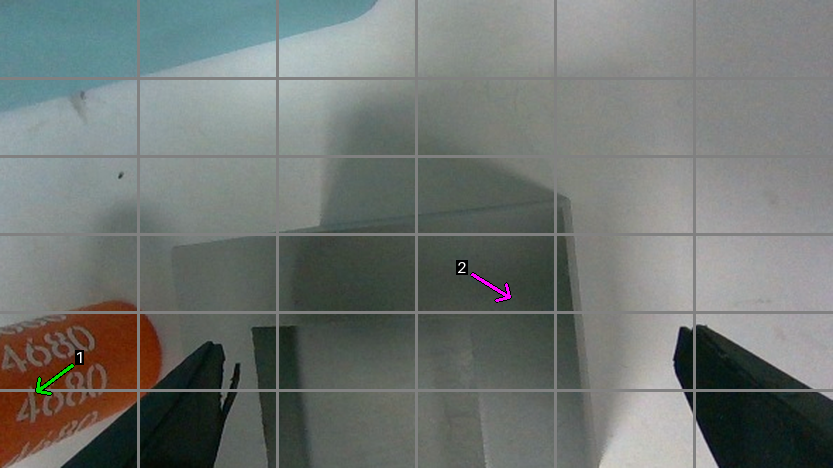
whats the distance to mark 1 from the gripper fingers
0.149 metres
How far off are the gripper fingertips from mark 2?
0.020 metres
